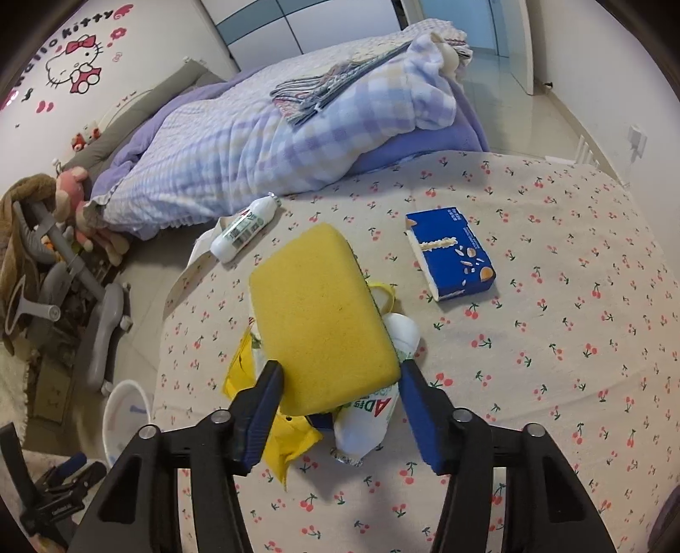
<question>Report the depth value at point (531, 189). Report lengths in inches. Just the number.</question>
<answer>9.6</answer>
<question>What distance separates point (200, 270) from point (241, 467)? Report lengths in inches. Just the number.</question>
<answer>14.3</answer>
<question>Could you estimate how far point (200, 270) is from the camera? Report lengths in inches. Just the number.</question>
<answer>14.1</answer>
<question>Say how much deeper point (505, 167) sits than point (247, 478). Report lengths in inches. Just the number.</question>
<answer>2.6</answer>
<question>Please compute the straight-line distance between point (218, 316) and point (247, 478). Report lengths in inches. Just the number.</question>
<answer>7.5</answer>
